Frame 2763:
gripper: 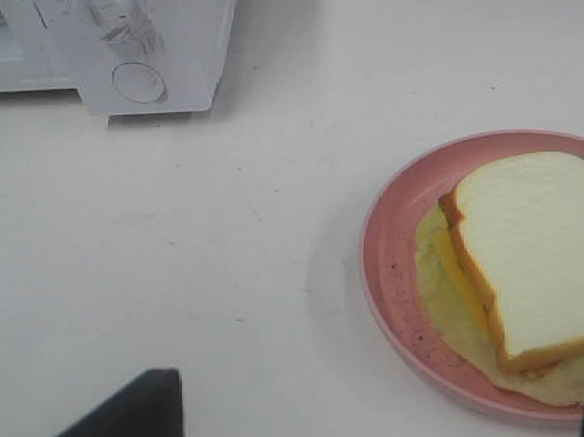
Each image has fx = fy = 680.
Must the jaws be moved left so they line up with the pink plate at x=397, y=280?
No
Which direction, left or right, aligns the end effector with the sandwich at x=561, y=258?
Right
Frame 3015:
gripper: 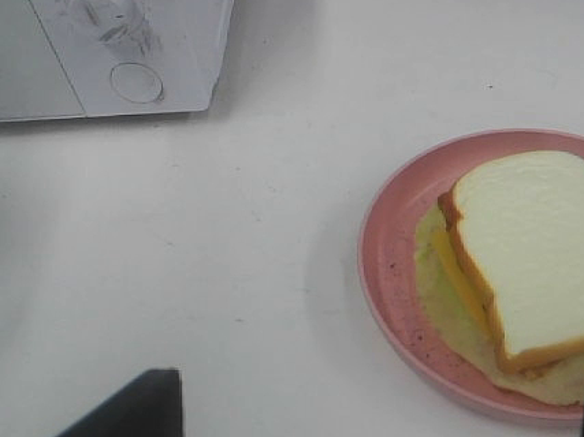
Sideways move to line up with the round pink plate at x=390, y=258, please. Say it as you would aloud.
One centimetre to the right
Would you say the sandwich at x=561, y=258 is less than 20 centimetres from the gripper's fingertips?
No
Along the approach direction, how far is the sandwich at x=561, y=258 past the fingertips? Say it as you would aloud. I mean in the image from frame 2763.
Twenty-four centimetres
